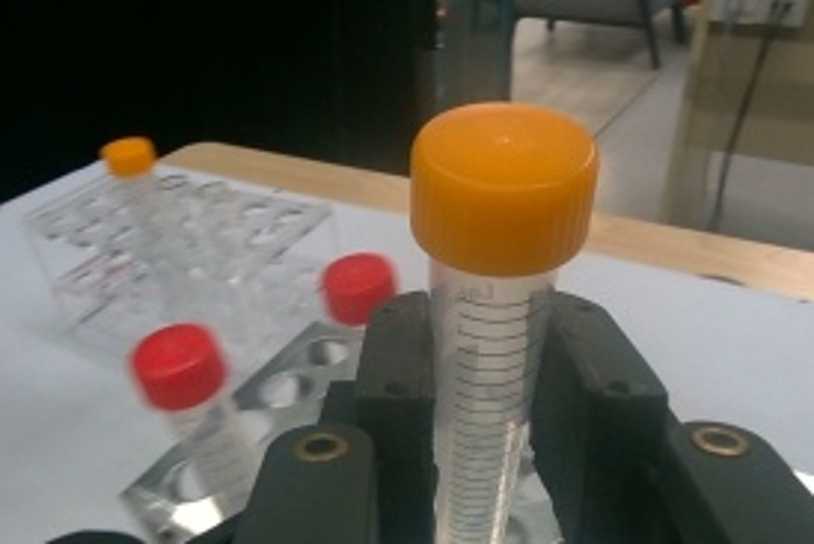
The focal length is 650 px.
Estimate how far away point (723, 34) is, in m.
1.318
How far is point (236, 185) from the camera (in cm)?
56.9
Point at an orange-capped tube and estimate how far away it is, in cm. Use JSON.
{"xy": [503, 156], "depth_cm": 6.8}
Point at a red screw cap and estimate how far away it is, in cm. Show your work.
Position in the image: (176, 358)
Endpoints: (140, 386), (214, 348)
Span in pixels = √((214 - 140)² + (386 - 348)²) = 83 px
Actual span ≈ 1.9 cm
Depth = focal length × actual span / span in pixels = 650 × 1.9 / 83 = 14.9 cm
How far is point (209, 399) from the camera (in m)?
0.156
